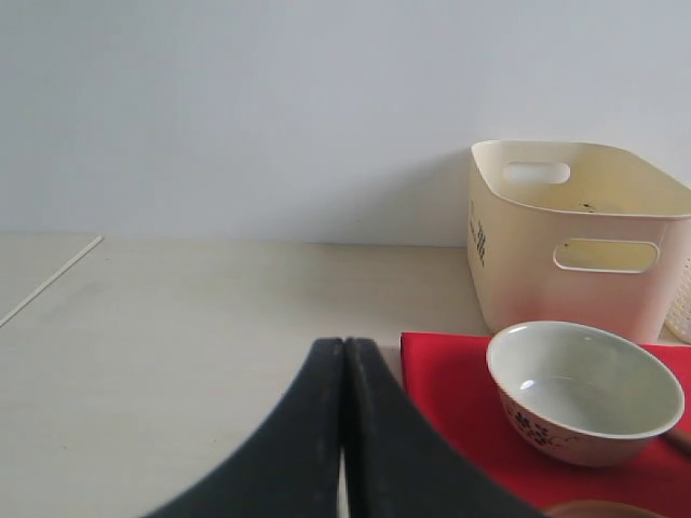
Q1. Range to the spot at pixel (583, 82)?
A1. 24 inches

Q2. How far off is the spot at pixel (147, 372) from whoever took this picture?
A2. 18 inches

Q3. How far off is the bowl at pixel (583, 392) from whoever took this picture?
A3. 16 inches

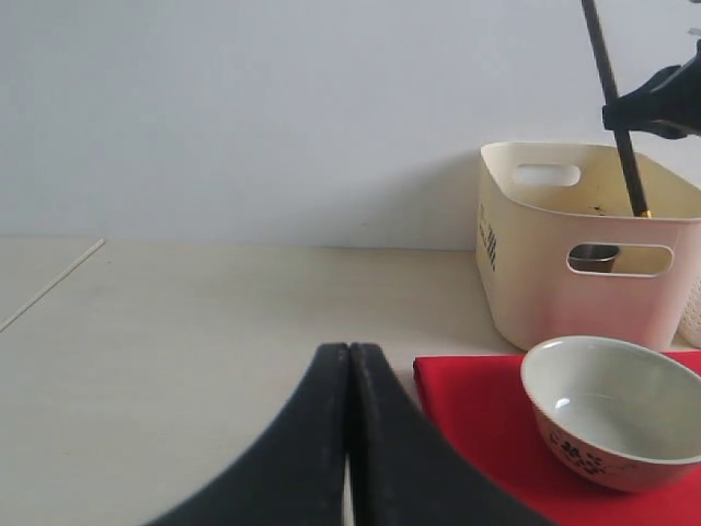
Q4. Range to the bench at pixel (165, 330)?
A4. 20 inches

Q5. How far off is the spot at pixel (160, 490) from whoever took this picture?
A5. 14 inches

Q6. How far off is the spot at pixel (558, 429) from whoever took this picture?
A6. 13 inches

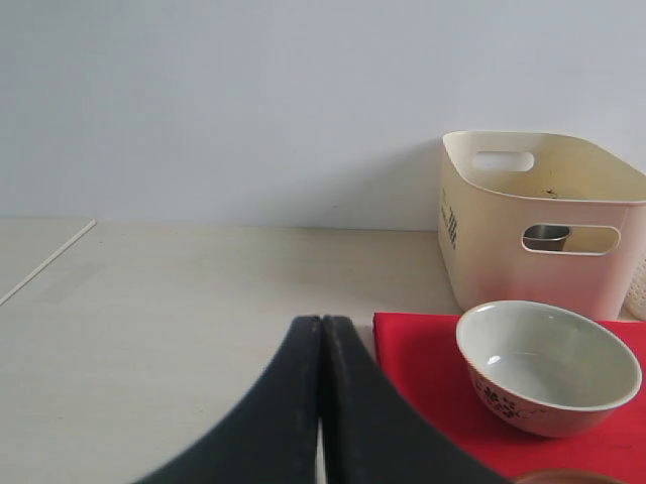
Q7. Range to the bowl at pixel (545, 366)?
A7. 16 inches

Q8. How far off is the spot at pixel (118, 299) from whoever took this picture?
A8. 21 inches

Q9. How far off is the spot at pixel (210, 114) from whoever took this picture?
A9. 26 inches

